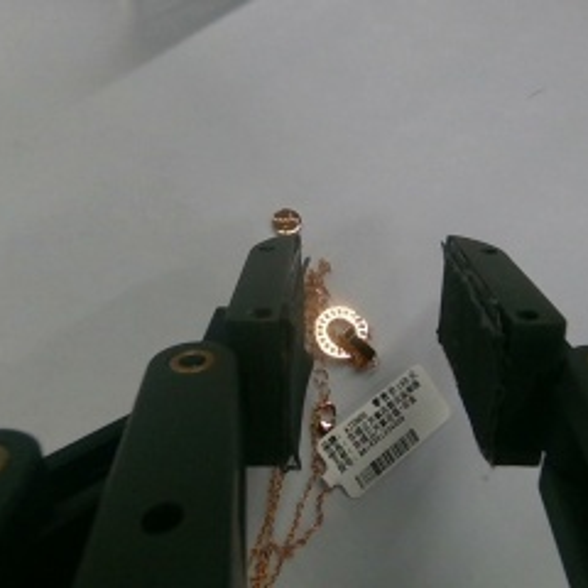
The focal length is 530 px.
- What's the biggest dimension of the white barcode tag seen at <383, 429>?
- about 3.3 centimeters
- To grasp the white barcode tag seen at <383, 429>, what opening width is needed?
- about 1.5 centimeters
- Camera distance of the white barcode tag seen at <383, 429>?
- about 11.8 centimeters
